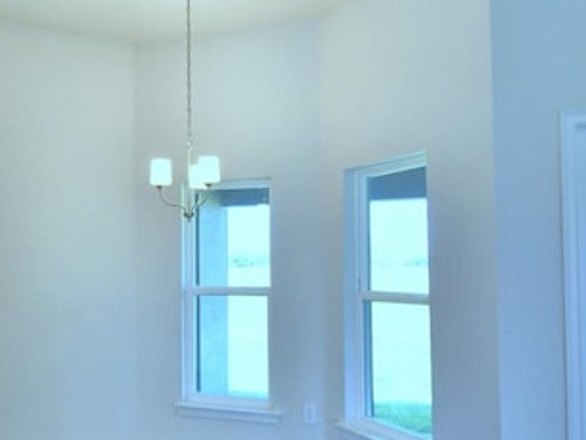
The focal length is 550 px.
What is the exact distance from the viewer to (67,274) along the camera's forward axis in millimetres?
3517

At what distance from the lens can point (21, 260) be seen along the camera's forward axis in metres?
3.35

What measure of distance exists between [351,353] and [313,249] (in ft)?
2.30

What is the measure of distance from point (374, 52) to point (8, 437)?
10.8 ft

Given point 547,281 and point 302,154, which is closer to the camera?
point 547,281

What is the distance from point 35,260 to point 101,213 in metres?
0.57

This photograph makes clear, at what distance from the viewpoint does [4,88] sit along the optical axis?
3.38 metres

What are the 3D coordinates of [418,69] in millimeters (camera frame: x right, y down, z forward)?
(626, -783, 3070)

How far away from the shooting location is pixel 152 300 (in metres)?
3.77

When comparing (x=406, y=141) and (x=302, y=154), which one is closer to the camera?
(x=406, y=141)

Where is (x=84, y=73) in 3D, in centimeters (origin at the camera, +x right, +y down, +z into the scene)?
(-147, -103, 369)

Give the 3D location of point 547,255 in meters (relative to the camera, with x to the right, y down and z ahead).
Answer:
(1.08, 0.16, 2.62)

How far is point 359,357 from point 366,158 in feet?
3.99

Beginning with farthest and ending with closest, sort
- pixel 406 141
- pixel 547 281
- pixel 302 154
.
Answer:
pixel 302 154, pixel 406 141, pixel 547 281

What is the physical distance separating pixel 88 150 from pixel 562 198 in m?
2.82

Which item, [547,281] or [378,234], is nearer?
[547,281]

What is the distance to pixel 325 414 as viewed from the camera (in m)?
3.56

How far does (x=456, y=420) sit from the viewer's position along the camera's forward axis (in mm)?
2796

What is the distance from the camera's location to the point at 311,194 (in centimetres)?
367

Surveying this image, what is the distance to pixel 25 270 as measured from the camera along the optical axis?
3.36 metres

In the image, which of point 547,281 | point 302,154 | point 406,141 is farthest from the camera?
point 302,154

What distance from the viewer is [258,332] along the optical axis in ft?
12.4

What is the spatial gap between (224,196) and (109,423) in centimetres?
181
